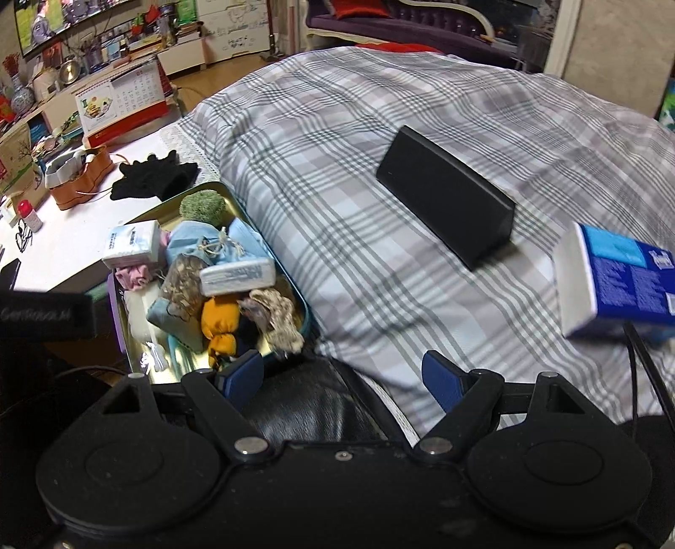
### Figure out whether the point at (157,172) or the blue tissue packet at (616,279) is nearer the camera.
the blue tissue packet at (616,279)

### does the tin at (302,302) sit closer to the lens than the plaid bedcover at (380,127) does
yes

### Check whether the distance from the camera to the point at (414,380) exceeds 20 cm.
yes

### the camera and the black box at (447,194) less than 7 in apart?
no

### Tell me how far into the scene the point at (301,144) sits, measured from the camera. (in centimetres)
42 cm

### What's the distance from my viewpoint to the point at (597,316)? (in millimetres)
190 mm

